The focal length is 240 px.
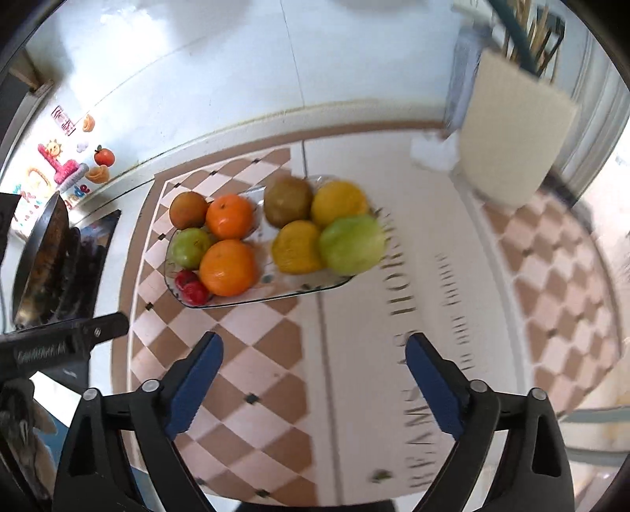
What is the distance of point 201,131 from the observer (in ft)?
1.232

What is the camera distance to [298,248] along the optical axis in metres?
0.230

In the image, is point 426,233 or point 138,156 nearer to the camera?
point 426,233

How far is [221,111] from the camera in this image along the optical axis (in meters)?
0.347

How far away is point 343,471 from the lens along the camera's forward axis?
0.183 meters

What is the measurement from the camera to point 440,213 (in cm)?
29.0

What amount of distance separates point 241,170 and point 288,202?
18.5 centimetres

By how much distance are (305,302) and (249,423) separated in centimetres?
15.2

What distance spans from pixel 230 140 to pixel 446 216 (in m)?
0.394

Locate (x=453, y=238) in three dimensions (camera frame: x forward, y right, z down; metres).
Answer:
(0.272, 0.178, -0.036)

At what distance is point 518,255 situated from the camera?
0.246 m

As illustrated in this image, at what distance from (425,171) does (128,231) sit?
543 mm

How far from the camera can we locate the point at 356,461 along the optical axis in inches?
7.34

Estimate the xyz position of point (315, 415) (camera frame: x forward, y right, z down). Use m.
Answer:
(0.215, 0.002, 0.151)

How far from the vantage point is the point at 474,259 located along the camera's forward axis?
0.256 m

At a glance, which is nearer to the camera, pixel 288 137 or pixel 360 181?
pixel 360 181

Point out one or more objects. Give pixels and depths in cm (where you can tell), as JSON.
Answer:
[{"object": "dark pan", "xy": [39, 252]}, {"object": "cream box", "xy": [512, 145]}, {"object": "patterned plate", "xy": [291, 293], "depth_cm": 25.5}]

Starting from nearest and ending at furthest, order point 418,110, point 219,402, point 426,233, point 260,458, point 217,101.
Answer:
point 260,458 < point 219,402 < point 426,233 < point 217,101 < point 418,110
